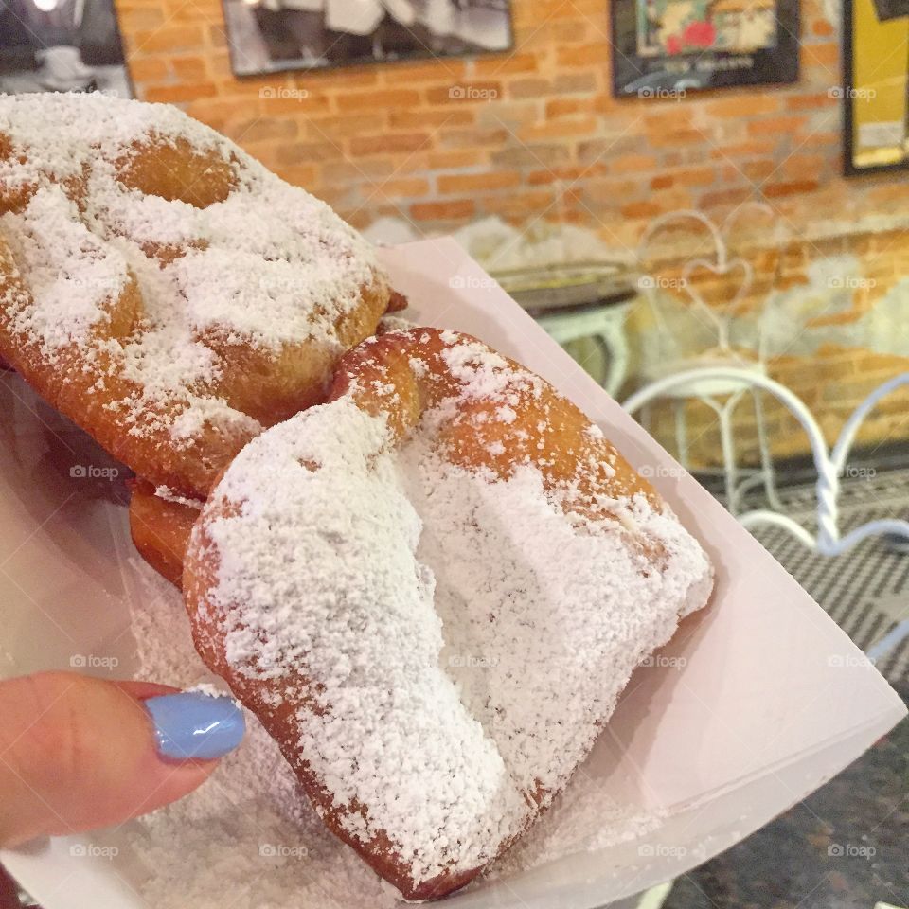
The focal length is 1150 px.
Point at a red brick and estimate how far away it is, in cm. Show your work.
Pixel: (425, 72)
Edges: (383, 75), (463, 69)
Size in the image = sqrt((463 - 383)^2 + (75 - 69)^2) = 80 px
Actual size ≈ 20.0 cm
Depth = focal length * actual size / size in the image = 1150 * 20.0 / 80 = 287.5 cm
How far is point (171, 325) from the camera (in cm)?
101.2
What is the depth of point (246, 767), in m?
0.948
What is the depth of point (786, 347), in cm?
336.7
